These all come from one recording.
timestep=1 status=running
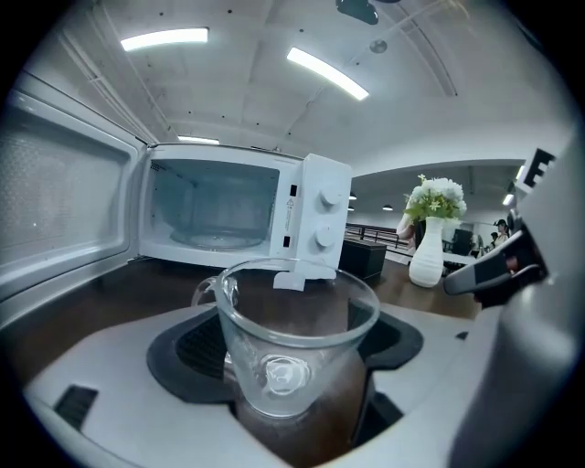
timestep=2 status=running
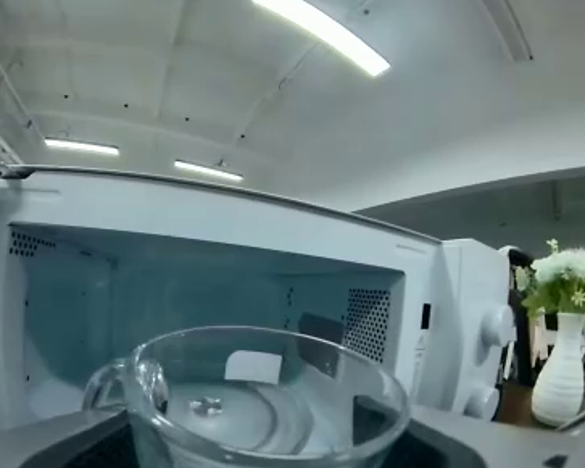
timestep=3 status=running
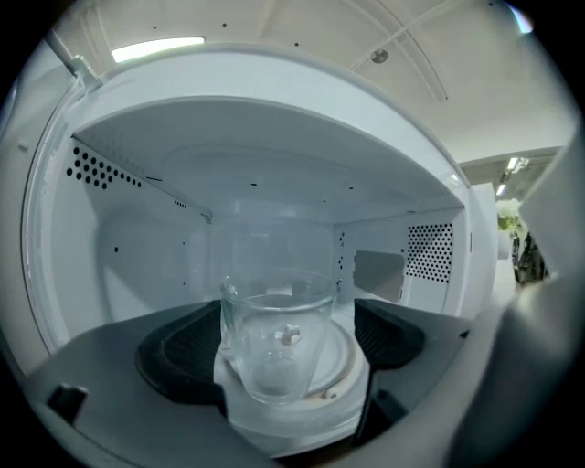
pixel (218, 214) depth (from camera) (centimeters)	24
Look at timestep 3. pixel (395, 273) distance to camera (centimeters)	17
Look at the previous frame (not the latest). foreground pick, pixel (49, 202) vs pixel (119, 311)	pixel (49, 202)
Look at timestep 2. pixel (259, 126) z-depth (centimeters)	420
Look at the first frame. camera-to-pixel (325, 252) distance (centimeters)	26
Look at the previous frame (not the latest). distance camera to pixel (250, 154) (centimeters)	503
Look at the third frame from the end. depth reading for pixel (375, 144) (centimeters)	248
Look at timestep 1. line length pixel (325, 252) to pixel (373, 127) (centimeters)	373
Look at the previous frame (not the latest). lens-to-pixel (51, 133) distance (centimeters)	300
